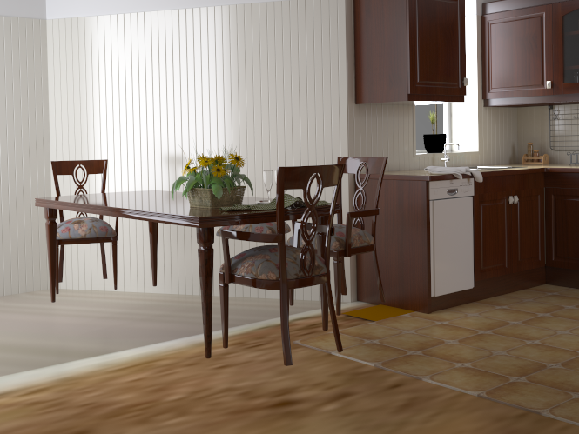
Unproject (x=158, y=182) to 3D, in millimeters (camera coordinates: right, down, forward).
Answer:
(-901, -241, 5293)

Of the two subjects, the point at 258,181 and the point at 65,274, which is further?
the point at 65,274

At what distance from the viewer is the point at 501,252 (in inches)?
197

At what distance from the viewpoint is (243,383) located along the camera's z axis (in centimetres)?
337

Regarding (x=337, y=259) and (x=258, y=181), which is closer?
(x=337, y=259)

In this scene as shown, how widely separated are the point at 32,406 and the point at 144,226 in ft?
7.67

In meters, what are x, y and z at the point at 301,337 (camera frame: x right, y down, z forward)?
(0.06, 0.63, 4.14)

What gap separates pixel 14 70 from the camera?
532 cm

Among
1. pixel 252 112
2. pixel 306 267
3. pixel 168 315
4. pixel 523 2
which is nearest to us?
pixel 306 267

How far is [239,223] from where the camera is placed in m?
2.96

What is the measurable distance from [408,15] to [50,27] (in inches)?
102

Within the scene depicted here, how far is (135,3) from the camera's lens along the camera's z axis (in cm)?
523

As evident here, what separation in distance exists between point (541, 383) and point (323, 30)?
102 inches

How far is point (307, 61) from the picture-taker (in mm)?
4893

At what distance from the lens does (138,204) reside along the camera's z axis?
3.50m

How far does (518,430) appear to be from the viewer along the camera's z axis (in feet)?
9.19

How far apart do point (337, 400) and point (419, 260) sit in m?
1.62

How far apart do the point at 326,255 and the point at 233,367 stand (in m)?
0.87

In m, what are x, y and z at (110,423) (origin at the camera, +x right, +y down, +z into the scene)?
(-0.67, 0.77, 2.93)

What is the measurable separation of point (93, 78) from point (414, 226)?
98.1 inches

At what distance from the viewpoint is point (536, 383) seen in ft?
10.7

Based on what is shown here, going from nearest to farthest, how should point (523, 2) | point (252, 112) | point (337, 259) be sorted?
1. point (337, 259)
2. point (252, 112)
3. point (523, 2)

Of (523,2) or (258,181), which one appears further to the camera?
(523,2)
